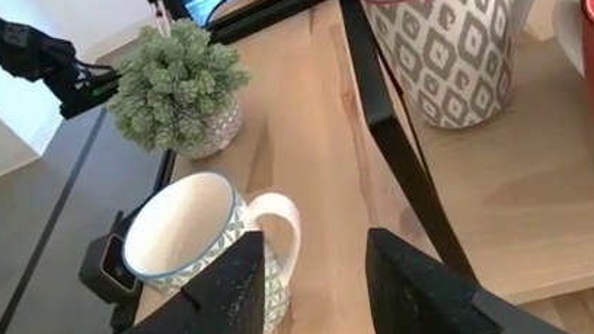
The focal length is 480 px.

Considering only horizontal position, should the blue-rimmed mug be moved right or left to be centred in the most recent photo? right
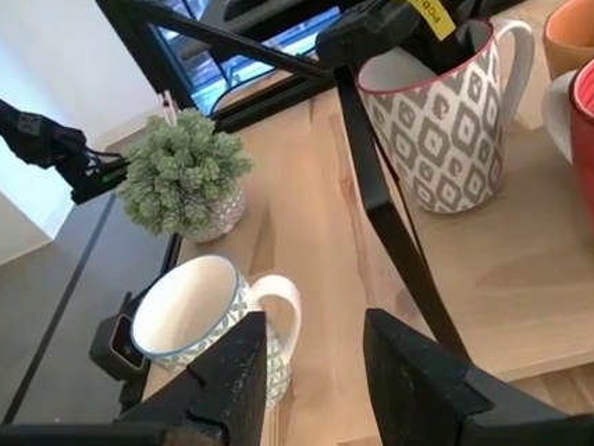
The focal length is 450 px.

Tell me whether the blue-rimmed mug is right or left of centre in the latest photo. left
